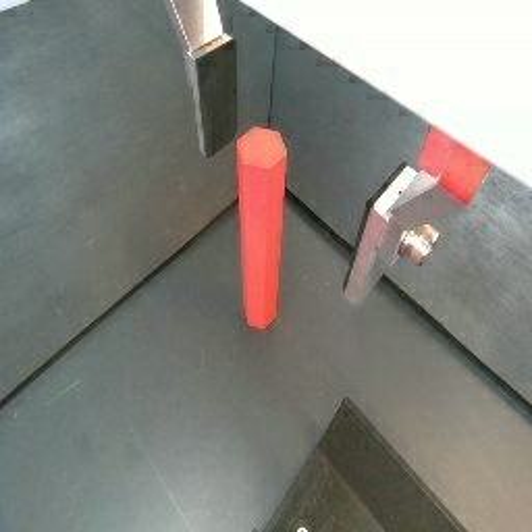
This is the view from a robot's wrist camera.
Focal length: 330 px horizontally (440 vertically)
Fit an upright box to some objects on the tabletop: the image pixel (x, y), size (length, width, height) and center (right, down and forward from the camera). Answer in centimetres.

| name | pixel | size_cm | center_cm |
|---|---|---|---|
| red hexagonal rod | [260, 152] | [3.1, 2.9, 15.1] | [-0.3, -0.8, 26.5] |

